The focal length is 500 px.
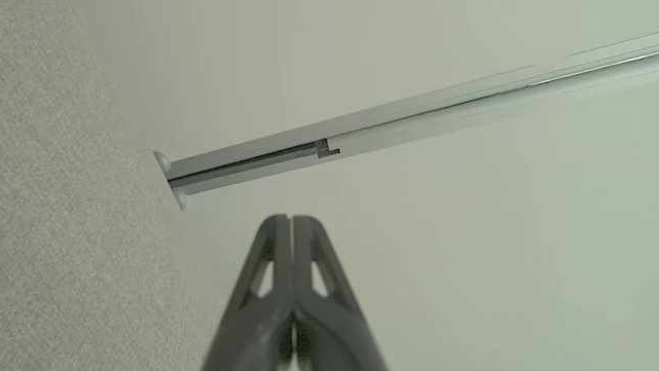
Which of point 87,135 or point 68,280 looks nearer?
point 68,280

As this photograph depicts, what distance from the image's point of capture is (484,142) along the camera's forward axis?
79.1 cm

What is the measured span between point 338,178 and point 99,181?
52.6 centimetres

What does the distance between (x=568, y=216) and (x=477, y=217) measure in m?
0.151

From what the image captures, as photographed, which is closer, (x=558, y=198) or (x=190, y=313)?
(x=190, y=313)

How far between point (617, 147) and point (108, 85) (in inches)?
29.54

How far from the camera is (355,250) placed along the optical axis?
86.7 centimetres

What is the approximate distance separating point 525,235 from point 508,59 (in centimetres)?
30.9

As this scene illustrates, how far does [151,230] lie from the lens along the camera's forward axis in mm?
367

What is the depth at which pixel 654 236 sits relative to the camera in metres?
0.875

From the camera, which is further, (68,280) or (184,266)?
(184,266)

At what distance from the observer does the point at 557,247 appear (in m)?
0.881

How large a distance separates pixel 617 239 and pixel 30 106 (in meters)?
0.909

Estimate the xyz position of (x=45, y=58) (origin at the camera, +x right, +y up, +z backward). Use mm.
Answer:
(-167, 75, -287)

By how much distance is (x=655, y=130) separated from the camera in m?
0.788

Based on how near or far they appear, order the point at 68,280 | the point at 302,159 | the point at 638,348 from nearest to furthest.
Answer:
the point at 68,280, the point at 302,159, the point at 638,348

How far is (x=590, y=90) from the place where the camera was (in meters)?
0.760

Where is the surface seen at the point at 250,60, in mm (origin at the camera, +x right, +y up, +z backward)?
(-111, 177, -708)

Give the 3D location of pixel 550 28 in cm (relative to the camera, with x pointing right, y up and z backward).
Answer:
(30.8, 21.9, -71.4)

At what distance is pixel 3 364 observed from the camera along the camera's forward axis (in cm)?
19.1

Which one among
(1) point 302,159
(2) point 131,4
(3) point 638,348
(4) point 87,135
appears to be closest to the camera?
(4) point 87,135

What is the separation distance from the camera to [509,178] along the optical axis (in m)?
0.819

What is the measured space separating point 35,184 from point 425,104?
61.0 centimetres
